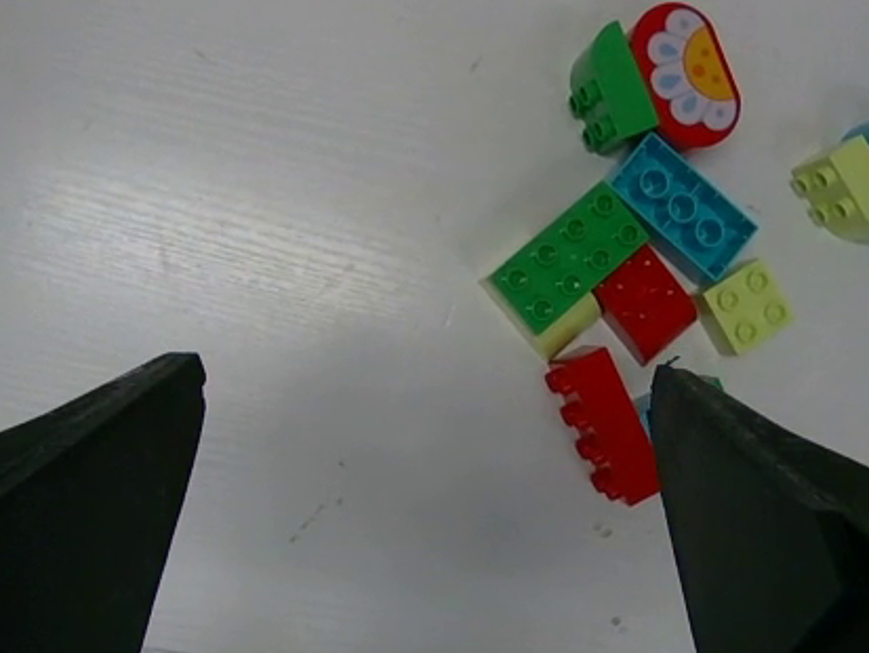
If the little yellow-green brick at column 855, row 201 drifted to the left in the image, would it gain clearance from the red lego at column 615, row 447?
no
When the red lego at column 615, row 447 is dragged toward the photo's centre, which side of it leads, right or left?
left
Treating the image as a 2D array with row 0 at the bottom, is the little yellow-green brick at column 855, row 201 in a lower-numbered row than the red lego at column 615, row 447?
no
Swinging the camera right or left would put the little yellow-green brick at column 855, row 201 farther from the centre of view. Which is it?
left
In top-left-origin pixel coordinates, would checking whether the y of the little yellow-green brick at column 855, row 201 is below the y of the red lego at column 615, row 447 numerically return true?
yes
